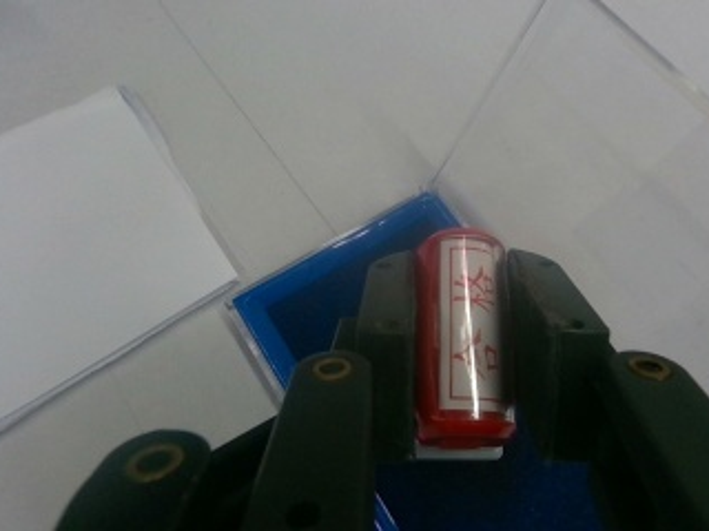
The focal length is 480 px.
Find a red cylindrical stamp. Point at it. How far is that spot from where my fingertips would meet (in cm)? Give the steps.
Where the fingertips would meet: pixel (456, 292), depth ≈ 11.2 cm
Red cylindrical stamp: pixel (461, 408), depth ≈ 8.6 cm
Ahead = object depth − fingertip depth = 8.6 − 11.2 = -2.6 cm
Right of the fingertips ≈ -0.1 cm
Down from the fingertips ≈ 1.9 cm
Total distance = √(ahead² + right² + down²) = √((-2.6)² + (-0.1)² + 1.9²) = 3.2 cm
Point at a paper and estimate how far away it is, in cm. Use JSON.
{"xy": [87, 259], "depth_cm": 17.4}
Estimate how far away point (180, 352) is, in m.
0.166
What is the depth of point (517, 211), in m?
0.203
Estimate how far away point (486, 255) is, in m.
0.103
